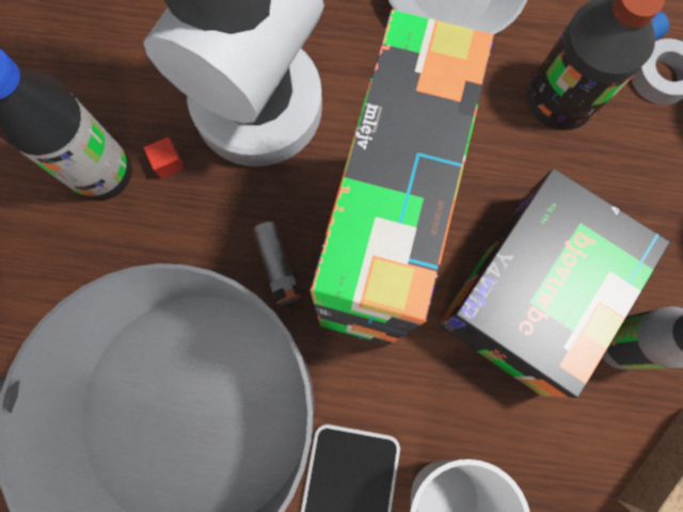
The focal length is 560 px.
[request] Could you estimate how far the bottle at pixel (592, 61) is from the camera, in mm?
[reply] Somewhere near 425 mm.
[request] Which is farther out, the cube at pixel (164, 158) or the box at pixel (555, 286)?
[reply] The cube is the farther one.
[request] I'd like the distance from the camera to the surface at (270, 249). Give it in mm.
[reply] It's about 474 mm away.
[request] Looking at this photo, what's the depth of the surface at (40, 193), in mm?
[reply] Roughly 505 mm from the viewpoint.
